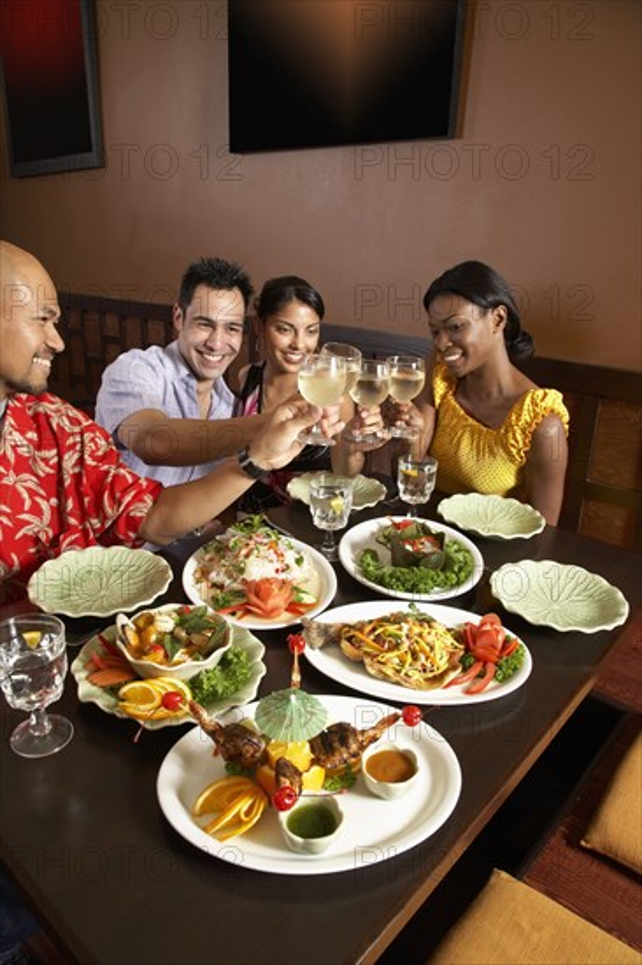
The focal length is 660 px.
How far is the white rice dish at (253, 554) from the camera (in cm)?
133.6
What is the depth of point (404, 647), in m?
1.061
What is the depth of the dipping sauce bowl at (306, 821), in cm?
79.6
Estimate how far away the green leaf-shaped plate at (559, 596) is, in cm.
135.8
